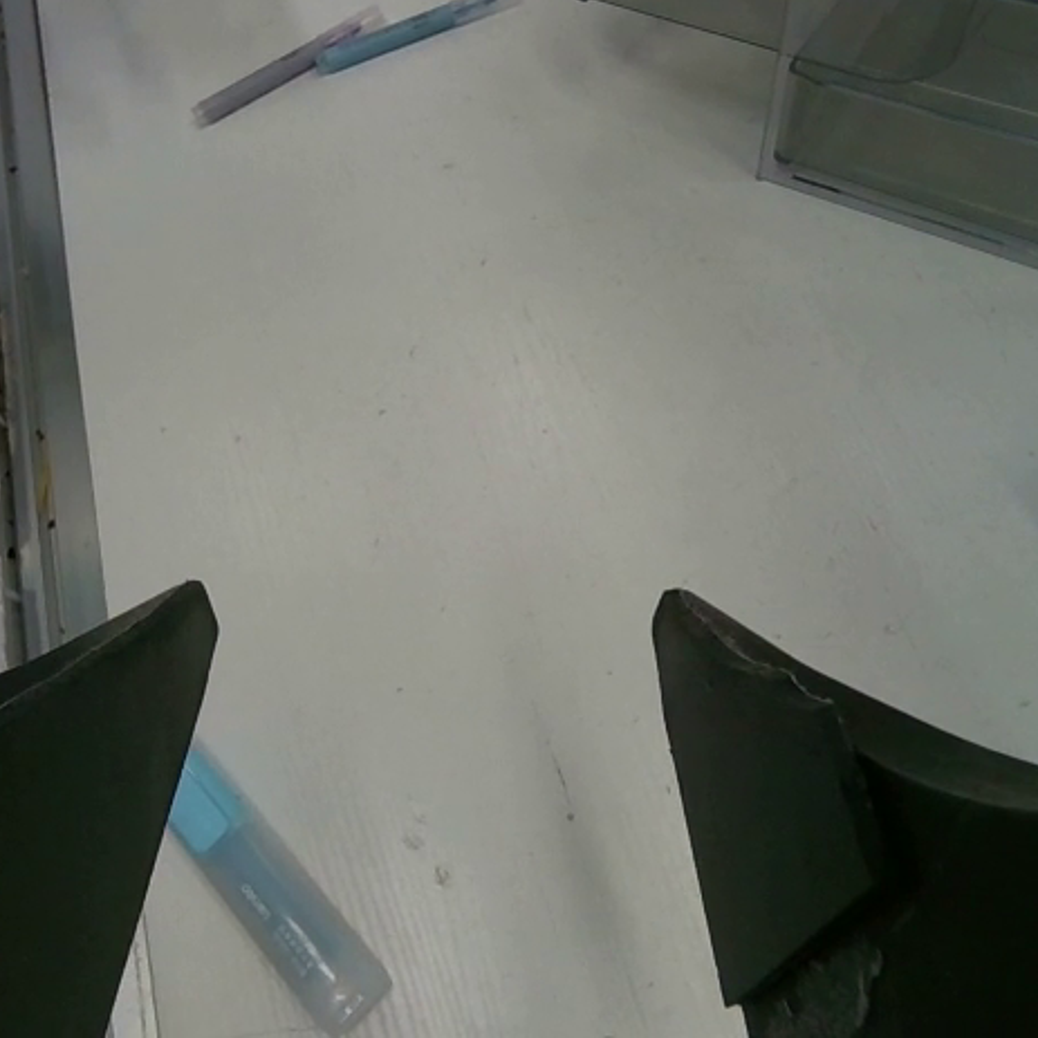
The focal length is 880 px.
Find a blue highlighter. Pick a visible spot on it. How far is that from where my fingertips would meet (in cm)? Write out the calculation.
Where the fingertips would meet: at (432, 611), depth ≈ 14.9 cm
Blue highlighter: at (292, 920), depth ≈ 29.3 cm
Ahead = object depth − fingertip depth = 29.3 − 14.9 = 14.4 cm
Right of the fingertips ≈ -5.3 cm
Down from the fingertips ≈ 12.0 cm
Distance = √(ahead² + right² + down²) = √(14.4² + (-5.3)² + 12.0²) = 19.5 cm
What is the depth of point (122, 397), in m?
0.410
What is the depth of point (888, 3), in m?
0.313
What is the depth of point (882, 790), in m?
0.072
